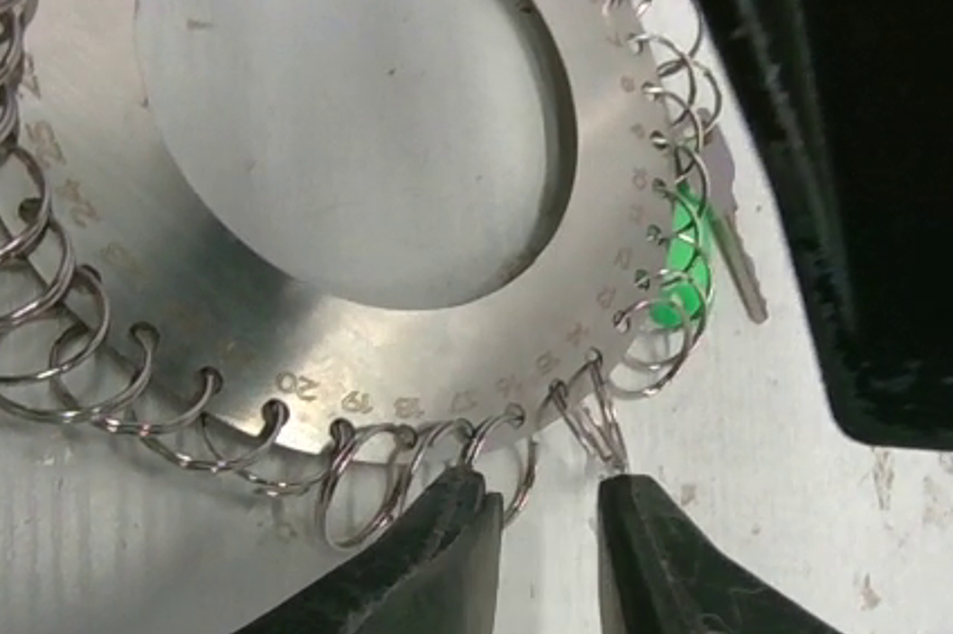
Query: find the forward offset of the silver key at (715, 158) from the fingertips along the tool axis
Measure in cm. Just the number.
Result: 11.3
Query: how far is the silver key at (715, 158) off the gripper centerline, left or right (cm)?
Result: right: 4.0
